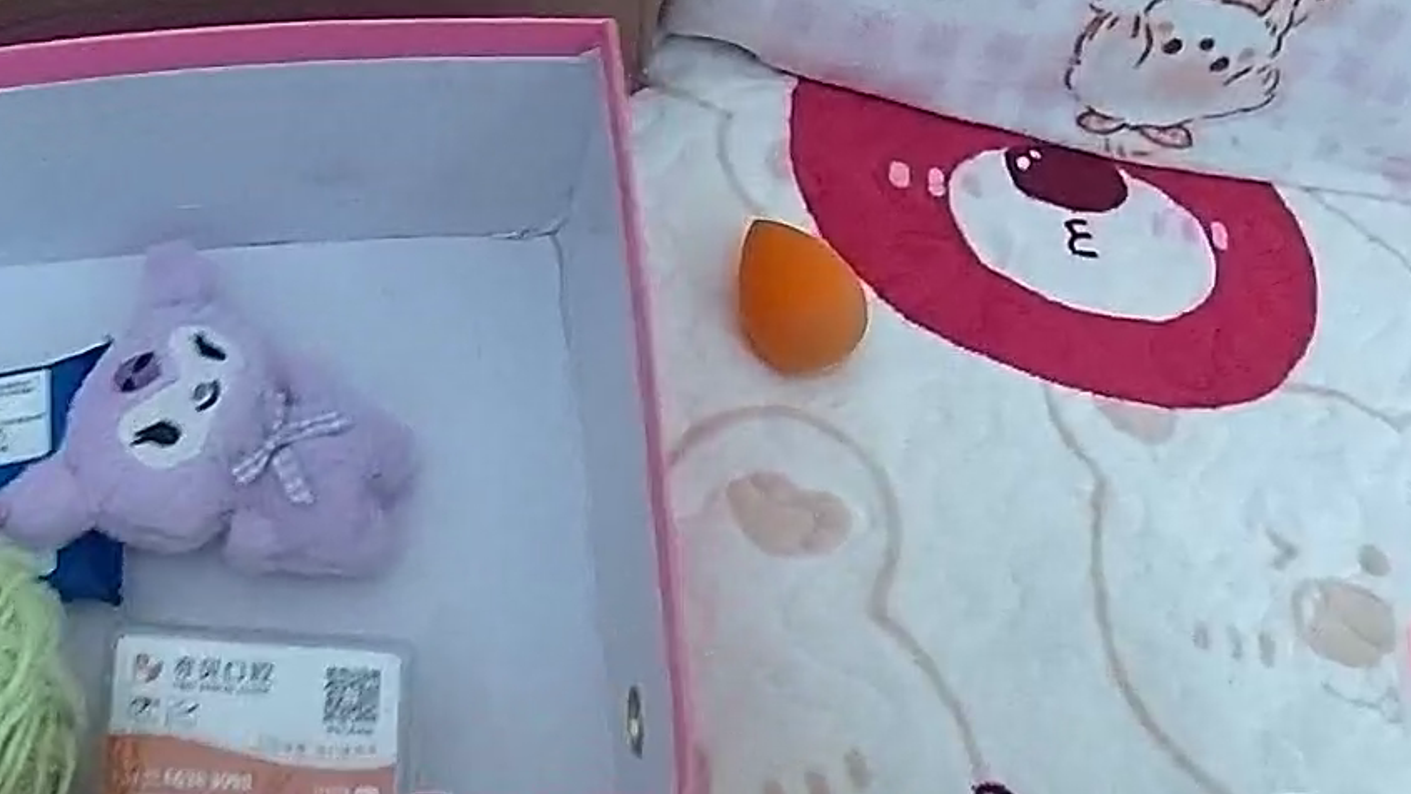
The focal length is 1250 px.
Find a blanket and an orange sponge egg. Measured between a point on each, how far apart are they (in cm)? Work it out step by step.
Blanket: at (1009, 574), depth ~ 40.6 cm
Orange sponge egg: at (793, 291), depth ~ 39.3 cm
Offset in the image plane ~ 11.5 cm
Depth offset = 40.6 - 39.3 = 1.3 cm
Total distance = sqrt(offset in the image plane**2 + depth offset**2) = sqrt(11.5**2 + 1.3**2) = 11.6 cm
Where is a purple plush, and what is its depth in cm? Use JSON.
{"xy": [242, 424], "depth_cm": 31.1}
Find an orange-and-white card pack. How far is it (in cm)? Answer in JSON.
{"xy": [259, 733], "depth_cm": 29.2}
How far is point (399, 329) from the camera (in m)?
0.37
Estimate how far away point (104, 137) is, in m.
0.29
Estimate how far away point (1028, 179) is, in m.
0.47
